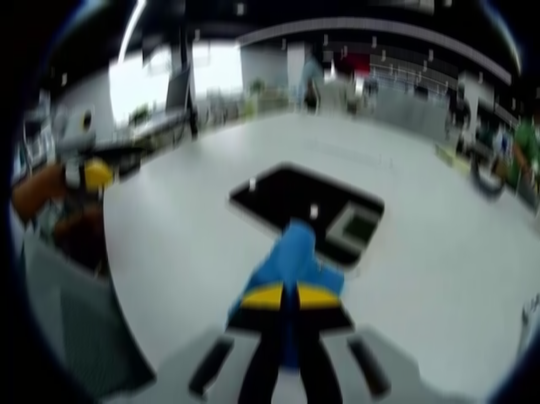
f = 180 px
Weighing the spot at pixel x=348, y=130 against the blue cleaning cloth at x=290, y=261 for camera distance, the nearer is the blue cleaning cloth at x=290, y=261.
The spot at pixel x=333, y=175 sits 35.5 cm from the camera.
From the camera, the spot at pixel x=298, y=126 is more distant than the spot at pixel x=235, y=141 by 12.5 cm.
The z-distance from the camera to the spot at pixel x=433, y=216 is 24.4 cm.
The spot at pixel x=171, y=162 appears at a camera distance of 47.0 cm.
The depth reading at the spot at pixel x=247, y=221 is 25.9 cm.
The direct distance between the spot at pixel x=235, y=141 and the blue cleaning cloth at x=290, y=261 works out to 52.1 cm.
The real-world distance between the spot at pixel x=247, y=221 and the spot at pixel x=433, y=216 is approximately 33.7 cm.
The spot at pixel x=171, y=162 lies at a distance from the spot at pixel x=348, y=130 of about 67.1 cm.
